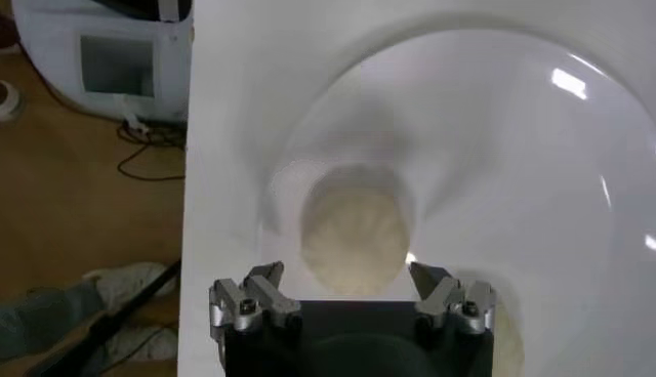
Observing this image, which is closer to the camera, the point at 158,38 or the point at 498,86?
the point at 498,86

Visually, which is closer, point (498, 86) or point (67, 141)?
point (498, 86)

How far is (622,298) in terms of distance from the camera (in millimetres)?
274

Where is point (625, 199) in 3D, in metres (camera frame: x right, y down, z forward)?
(0.232, 0.007, 0.263)

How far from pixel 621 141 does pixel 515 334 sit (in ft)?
0.567

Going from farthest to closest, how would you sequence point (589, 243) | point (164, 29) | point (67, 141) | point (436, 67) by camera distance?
point (67, 141)
point (164, 29)
point (589, 243)
point (436, 67)

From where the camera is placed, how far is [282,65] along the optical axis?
266 mm

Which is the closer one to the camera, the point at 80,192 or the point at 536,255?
the point at 536,255

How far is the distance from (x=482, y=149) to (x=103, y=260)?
3.538ft

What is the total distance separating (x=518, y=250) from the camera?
0.899 feet

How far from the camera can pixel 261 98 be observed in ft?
0.881

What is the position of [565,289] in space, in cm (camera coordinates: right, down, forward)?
(19.4, 8.2, 27.6)

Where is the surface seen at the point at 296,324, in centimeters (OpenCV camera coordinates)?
(-1.6, 6.0, 14.9)

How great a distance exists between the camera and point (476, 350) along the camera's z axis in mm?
136

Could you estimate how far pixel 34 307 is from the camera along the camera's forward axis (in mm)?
775

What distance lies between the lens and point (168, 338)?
94.9 cm

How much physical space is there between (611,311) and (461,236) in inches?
5.54

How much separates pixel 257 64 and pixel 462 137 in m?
0.172

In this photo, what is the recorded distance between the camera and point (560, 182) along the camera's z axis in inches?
10.51

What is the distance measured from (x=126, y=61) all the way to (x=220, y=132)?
654 mm

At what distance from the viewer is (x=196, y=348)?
28.5 cm

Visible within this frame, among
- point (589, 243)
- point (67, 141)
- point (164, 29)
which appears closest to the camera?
point (589, 243)

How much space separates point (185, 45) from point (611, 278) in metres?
0.825
